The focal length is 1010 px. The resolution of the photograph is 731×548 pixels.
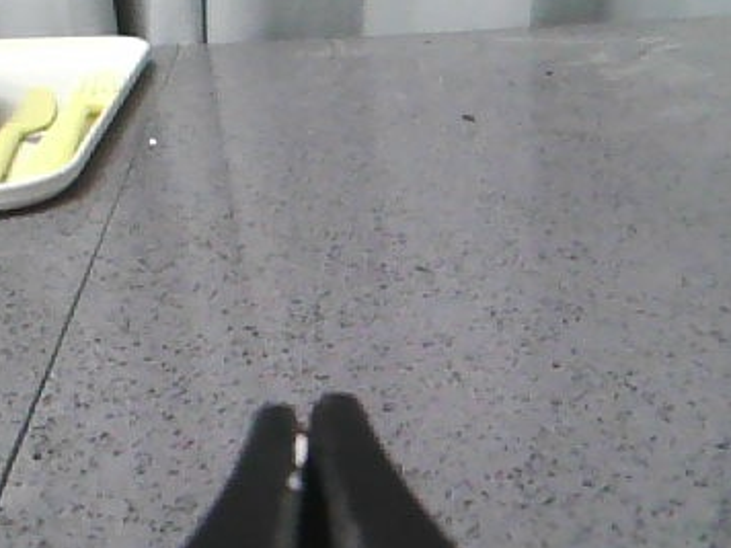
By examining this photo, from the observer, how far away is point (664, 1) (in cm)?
72.2

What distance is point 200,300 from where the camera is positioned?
1.165ft

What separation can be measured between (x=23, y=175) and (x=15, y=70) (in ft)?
0.669

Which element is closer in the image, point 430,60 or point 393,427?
point 393,427

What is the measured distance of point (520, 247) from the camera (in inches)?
15.22

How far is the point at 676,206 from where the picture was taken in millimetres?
419

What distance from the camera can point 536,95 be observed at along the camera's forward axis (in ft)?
1.825

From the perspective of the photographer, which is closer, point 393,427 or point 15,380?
point 393,427

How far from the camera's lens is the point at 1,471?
27.3 centimetres

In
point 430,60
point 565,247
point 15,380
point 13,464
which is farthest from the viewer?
point 430,60

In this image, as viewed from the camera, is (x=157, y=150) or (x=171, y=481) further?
(x=157, y=150)

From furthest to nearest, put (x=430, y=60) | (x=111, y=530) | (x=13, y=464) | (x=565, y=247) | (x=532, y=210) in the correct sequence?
(x=430, y=60) > (x=532, y=210) > (x=565, y=247) > (x=13, y=464) > (x=111, y=530)

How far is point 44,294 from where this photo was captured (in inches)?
14.17

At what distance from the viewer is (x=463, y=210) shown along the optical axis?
0.419 metres

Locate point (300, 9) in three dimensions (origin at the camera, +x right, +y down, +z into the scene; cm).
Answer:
(-4.6, -18.8, 70.4)

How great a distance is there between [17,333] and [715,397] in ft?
0.720

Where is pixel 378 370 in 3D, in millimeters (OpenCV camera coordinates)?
(4, 29, 313)

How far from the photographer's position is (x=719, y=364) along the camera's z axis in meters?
0.314

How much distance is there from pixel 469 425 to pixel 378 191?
172 millimetres

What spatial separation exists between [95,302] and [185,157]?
0.147 m

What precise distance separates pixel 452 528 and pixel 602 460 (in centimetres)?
4.8

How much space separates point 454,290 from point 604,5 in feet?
1.459

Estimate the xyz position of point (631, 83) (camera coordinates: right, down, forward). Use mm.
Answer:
(148, -107, 570)
